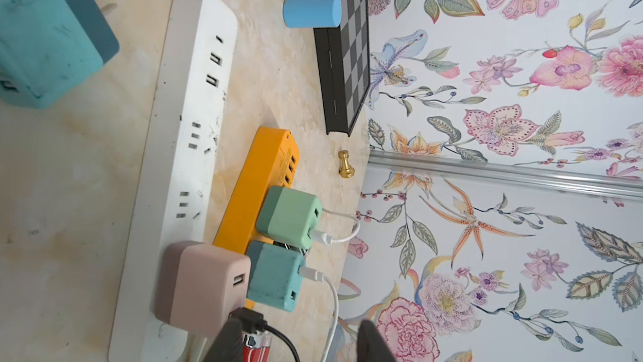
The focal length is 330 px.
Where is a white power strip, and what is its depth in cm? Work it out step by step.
Pixel: (177, 172)
Opposite edges: (139, 179), (210, 190)
Size in the image = sqrt((210 - 139)^2 + (190 - 179)^2) = 72 px
Actual size: about 4.4 cm
Depth = focal length * actual size / size in the image = 330 * 4.4 / 72 = 20.2 cm
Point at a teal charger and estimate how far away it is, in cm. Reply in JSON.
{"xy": [31, 18], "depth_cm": 11.9}
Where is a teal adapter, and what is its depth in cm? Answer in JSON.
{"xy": [274, 286], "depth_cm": 24.7}
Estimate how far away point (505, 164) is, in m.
0.842
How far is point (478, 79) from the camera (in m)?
0.672
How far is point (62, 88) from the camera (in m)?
0.132
